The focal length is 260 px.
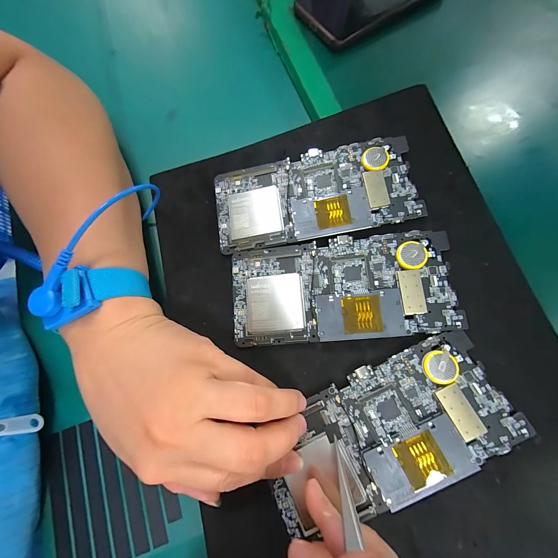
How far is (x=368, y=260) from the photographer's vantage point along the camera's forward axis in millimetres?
188

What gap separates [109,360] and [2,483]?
0.10m

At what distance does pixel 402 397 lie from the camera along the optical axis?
0.548 ft

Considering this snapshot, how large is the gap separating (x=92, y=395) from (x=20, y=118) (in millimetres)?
186

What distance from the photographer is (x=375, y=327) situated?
0.17 meters

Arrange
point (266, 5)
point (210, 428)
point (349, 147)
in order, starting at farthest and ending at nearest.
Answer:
point (266, 5) > point (349, 147) > point (210, 428)

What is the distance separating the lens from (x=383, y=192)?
0.632ft

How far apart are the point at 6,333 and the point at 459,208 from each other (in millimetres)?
342

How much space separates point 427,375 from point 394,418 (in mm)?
35

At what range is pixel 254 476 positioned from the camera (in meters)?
0.15

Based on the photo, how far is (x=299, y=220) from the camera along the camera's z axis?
200mm

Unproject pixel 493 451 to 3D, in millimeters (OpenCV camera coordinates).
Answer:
(125, 101, 151)

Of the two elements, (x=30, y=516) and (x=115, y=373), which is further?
(x=30, y=516)

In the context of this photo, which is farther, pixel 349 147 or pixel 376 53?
pixel 376 53

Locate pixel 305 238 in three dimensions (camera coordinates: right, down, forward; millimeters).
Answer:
(20, -31, 198)

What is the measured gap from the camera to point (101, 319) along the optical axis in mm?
148

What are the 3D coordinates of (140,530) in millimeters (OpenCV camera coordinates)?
(-93, 169, 174)

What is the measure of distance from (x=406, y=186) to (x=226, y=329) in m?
0.17

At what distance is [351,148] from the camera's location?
8.15 inches

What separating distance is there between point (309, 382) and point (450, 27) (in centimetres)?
50.8

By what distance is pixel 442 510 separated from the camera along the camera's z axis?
0.16 m

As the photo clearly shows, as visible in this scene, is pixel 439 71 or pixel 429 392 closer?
pixel 429 392

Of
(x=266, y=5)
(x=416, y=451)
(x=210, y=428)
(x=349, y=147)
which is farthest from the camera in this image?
(x=266, y=5)
